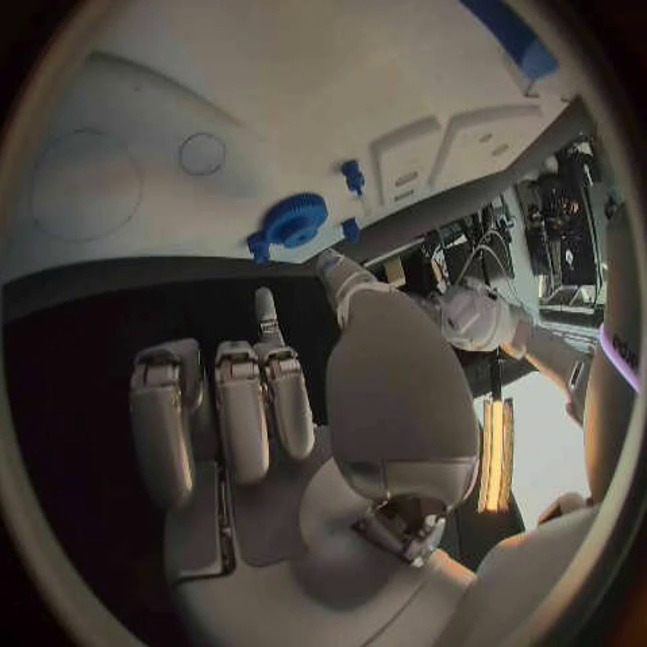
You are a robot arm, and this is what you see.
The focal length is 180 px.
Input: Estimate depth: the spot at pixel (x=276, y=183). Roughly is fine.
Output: Depth: 11 centimeters.
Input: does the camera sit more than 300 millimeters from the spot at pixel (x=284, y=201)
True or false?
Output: False.
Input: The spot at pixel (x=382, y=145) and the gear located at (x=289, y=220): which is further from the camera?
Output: The gear located at (x=289, y=220) is deeper.
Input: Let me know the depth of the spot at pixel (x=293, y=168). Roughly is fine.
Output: About 10 centimeters from the camera.
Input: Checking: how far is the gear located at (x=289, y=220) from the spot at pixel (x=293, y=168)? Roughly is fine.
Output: ~5 centimeters
